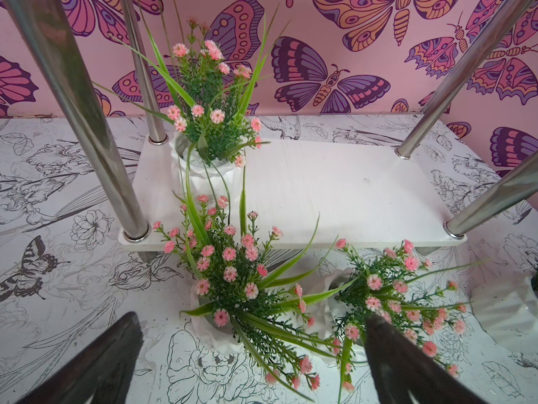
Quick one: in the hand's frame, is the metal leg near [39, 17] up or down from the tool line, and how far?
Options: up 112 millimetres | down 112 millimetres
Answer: up 112 millimetres
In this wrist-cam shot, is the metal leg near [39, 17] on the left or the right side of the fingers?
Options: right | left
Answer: left
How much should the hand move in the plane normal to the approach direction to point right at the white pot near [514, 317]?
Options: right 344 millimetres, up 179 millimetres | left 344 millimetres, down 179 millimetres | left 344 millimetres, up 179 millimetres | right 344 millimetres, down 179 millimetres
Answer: right 344 millimetres, down 179 millimetres
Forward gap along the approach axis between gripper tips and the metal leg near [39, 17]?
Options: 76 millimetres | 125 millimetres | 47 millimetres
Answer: 76 millimetres
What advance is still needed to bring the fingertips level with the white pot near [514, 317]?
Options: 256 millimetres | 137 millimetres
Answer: 137 millimetres
